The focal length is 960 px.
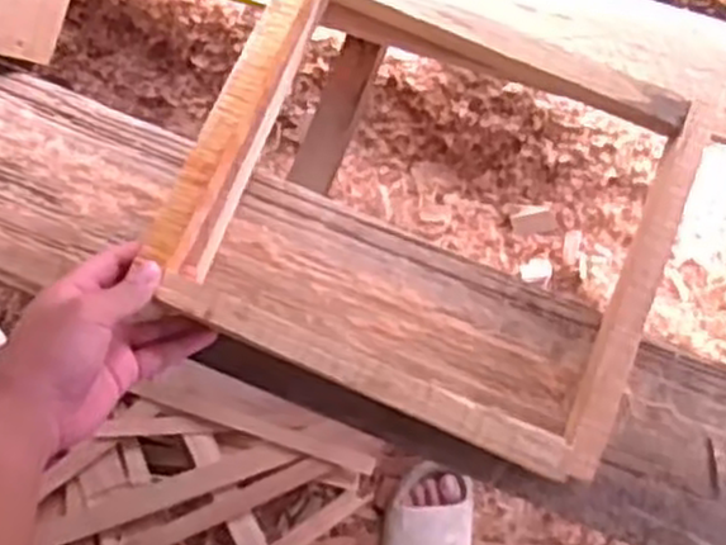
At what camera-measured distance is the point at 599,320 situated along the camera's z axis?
2.385 feet

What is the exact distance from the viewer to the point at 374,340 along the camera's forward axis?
2.414 ft

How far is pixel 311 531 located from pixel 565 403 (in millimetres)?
689

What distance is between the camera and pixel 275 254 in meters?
0.736

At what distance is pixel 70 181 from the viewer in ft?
2.463

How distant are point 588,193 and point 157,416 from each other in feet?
2.141

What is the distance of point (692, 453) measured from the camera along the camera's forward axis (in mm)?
719

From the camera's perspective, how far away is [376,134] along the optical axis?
3.735ft

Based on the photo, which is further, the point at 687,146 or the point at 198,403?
the point at 198,403

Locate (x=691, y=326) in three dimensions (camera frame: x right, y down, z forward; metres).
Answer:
(0.421, 0.068, 1.210)

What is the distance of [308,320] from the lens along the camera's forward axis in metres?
0.737

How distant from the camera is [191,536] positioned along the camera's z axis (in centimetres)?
133.2

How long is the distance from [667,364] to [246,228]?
1.104 ft

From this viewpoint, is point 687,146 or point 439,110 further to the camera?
point 439,110

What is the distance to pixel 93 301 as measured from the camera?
0.612m

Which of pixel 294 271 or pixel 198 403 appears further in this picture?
pixel 198 403

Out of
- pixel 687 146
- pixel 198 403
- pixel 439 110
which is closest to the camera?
pixel 687 146

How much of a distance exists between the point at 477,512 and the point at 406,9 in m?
0.836

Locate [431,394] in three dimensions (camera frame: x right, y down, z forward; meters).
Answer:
(0.047, 0.082, 0.652)

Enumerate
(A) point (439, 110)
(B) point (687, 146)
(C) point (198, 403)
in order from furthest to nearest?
1. (C) point (198, 403)
2. (A) point (439, 110)
3. (B) point (687, 146)

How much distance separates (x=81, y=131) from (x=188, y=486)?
2.320 feet

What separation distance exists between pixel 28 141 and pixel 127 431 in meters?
0.670

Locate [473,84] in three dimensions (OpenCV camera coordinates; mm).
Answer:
(125, -212, 1058)
